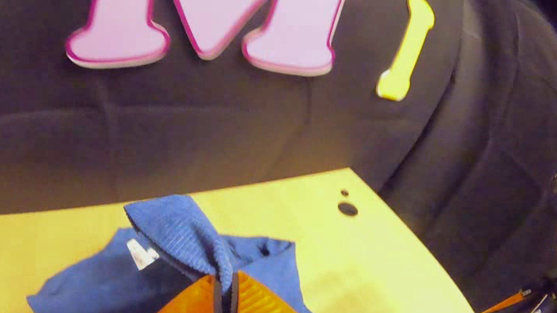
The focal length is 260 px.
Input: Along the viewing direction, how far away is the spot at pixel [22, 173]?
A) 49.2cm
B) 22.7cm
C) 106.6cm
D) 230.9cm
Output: B
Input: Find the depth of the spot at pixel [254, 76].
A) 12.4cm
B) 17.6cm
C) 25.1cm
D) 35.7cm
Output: D
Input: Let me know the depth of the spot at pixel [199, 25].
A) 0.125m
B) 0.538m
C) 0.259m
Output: C
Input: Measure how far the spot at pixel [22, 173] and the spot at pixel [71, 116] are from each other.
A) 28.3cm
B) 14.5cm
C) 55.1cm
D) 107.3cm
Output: B
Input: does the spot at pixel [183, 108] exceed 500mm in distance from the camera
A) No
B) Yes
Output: A
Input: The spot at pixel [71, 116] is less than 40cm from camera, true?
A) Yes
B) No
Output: A
